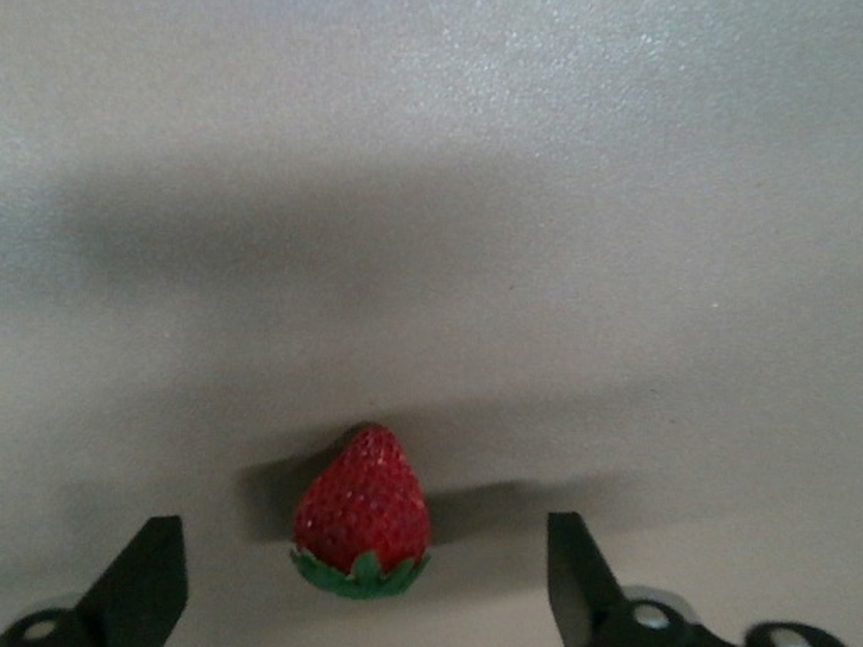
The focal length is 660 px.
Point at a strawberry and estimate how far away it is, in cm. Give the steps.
Position in the image: (362, 514)
Endpoints: (317, 585), (412, 473)
Span in the image = sqrt((412 - 317)^2 + (585 - 473)^2) = 147 px
True span: about 3.1 cm
Depth = focal length * true span / span in the image = 660 * 3.1 / 147 = 13.9 cm
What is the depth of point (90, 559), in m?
0.164
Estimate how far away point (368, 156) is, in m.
0.143
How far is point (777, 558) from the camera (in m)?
0.168
